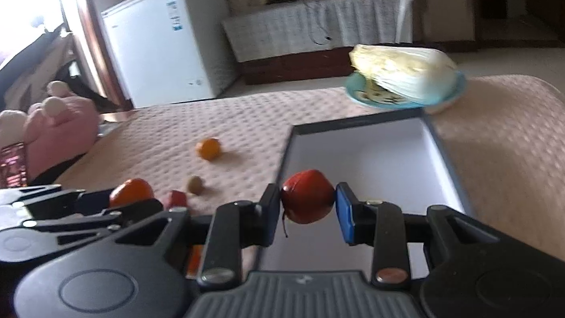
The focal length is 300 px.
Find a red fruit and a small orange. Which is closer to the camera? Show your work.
Red fruit: pixel (306, 193), depth: about 13.3 cm
Small orange: pixel (208, 148), depth: about 42.8 cm
Depths: 13.3 < 42.8
Closer: red fruit
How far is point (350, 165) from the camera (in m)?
0.352
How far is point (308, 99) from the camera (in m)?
0.552
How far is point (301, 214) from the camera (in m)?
0.132
